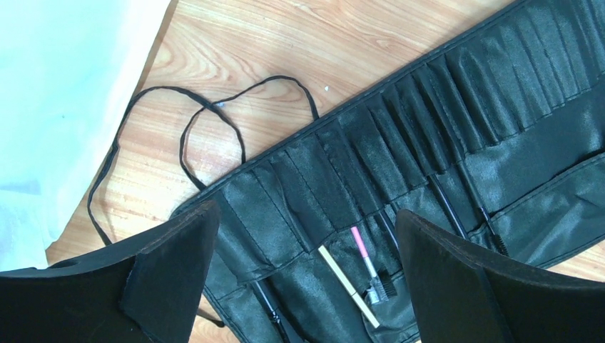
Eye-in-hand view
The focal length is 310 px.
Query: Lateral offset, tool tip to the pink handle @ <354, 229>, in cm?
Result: right 3.9
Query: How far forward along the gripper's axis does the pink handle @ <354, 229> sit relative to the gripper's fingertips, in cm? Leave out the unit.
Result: 5.1
